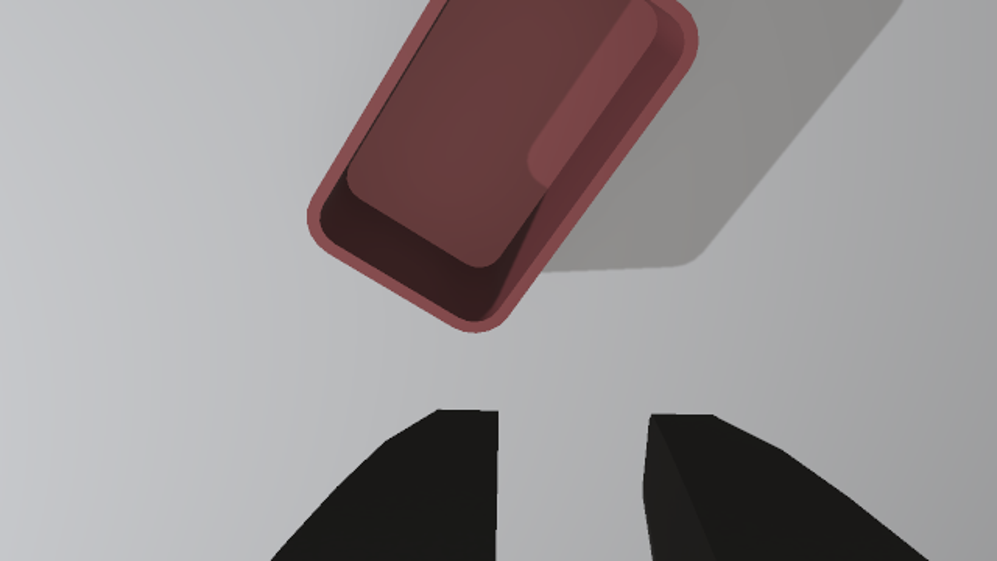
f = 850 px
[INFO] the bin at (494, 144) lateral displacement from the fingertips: left 1.7 centimeters
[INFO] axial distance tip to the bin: 33.4 centimeters
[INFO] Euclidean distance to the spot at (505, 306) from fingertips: 28.1 centimeters
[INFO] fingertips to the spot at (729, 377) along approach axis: 33.5 centimeters
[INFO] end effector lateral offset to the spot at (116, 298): left 23.0 centimeters
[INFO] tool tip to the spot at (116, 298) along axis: 33.6 centimeters
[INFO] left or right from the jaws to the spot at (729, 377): right
